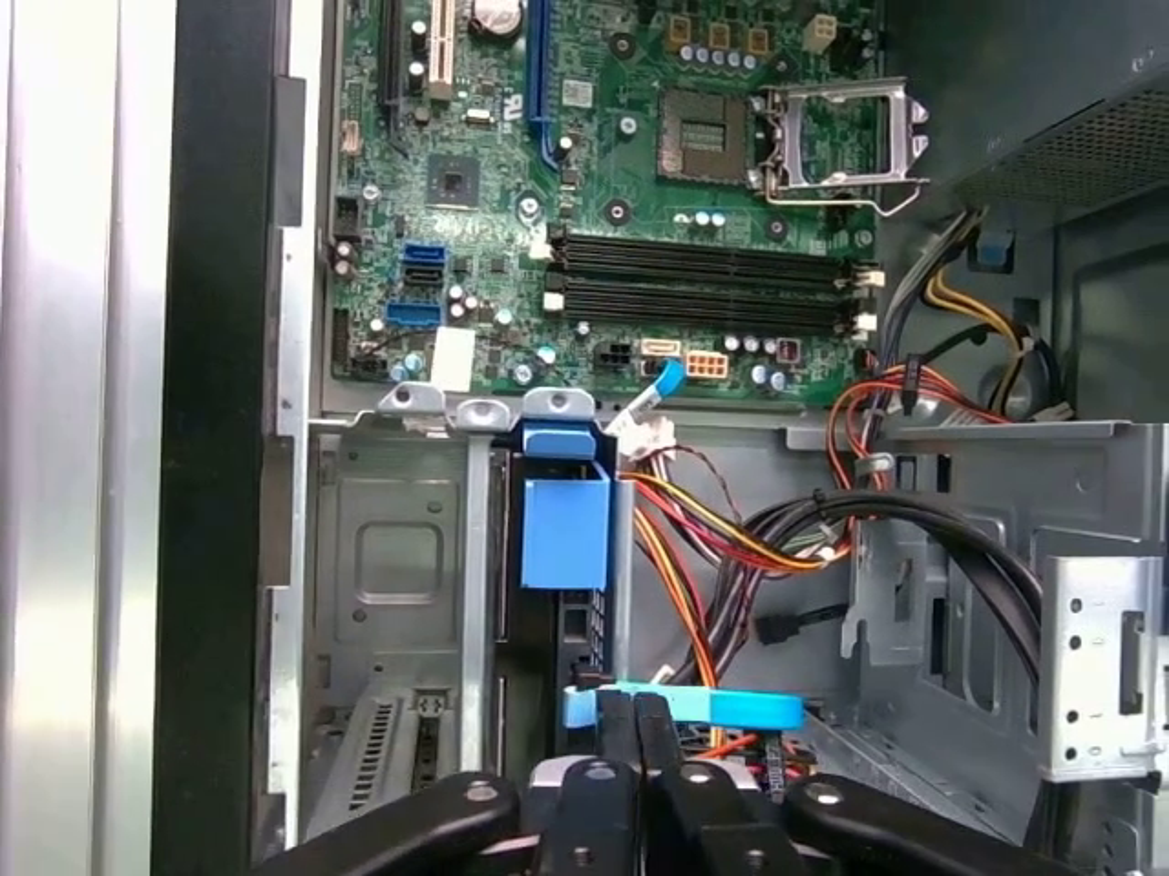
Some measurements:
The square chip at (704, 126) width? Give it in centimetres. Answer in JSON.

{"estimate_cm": 4.0}

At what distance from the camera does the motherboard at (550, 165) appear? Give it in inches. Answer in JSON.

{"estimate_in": 12.0}

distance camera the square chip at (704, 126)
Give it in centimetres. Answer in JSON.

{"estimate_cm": 32.3}

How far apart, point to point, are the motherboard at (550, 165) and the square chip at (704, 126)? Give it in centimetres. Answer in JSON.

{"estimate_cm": 7.5}

